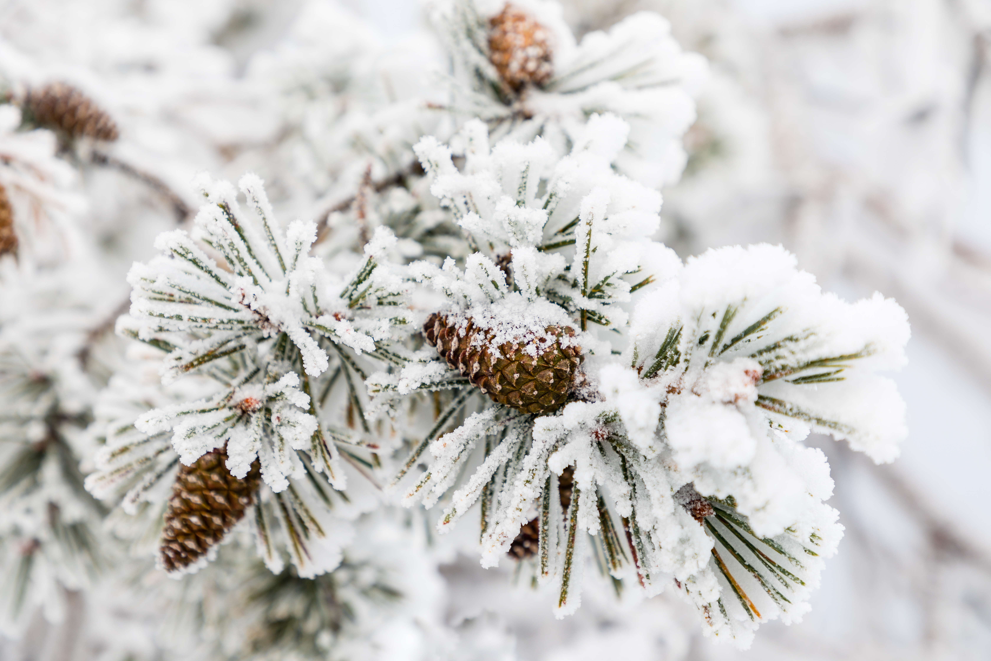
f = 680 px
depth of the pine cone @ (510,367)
21.7 centimeters
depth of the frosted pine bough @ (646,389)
20.6 centimeters
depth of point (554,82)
29.6 centimeters
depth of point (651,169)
29.1 centimeters
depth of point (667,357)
21.4 centimeters
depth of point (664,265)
22.5 centimeters
